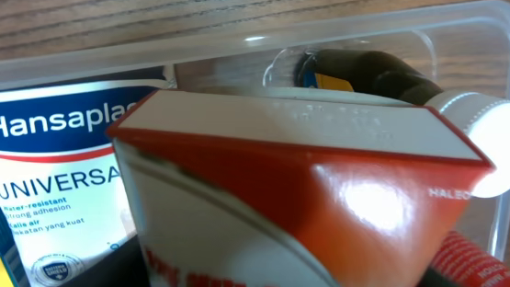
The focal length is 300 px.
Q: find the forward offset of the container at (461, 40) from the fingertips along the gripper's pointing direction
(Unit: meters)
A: 0.14 meters or so.
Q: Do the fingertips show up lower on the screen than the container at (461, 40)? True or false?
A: True.
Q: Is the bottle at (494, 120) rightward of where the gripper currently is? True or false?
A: true
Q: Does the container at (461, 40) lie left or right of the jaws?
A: I'd say right.
